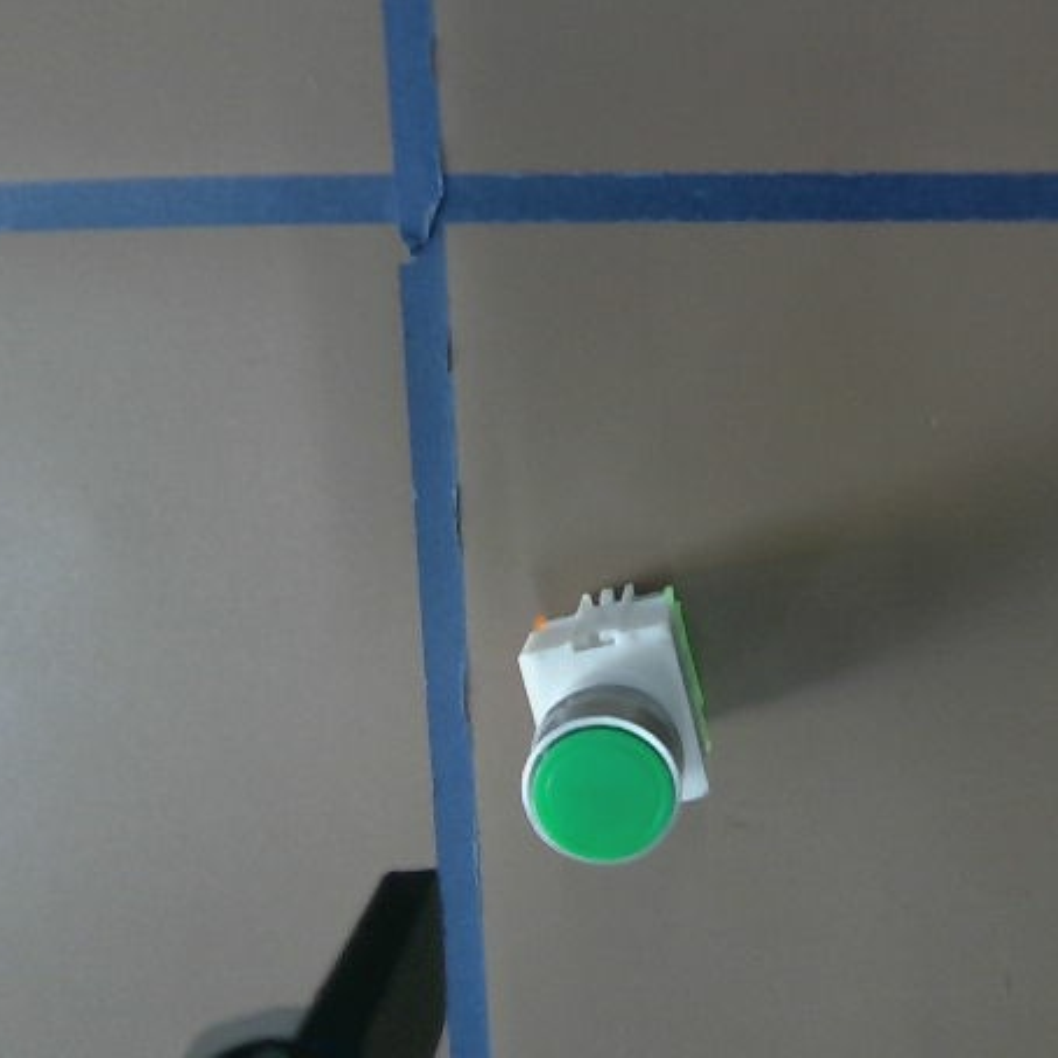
In this image, is the green cap at x=602, y=784 narrower than 4.3 cm? Yes or no?
=> yes
